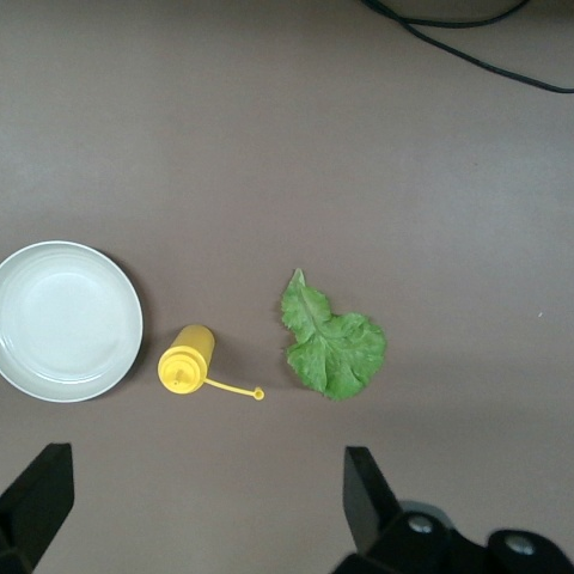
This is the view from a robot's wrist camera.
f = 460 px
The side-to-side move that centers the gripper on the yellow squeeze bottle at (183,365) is 4cm to the left.
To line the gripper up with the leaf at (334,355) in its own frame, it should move 13cm to the right and 7cm down.
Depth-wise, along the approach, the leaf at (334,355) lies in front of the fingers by 40cm.
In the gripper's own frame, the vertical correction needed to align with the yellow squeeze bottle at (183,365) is 4cm down.
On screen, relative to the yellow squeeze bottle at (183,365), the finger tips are lower.
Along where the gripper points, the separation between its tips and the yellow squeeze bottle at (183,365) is 26cm.
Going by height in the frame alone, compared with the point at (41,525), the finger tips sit higher.
